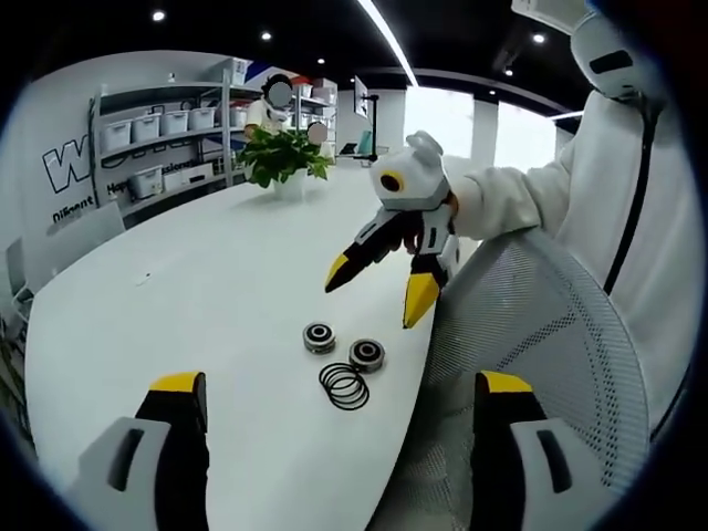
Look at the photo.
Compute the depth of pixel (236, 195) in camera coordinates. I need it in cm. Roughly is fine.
106

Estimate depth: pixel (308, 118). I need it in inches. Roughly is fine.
130

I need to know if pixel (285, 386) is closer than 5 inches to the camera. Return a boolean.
false

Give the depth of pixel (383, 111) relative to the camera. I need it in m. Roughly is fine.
4.61

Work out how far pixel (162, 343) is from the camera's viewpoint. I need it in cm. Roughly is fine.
26

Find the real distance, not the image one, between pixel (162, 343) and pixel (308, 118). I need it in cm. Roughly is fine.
405

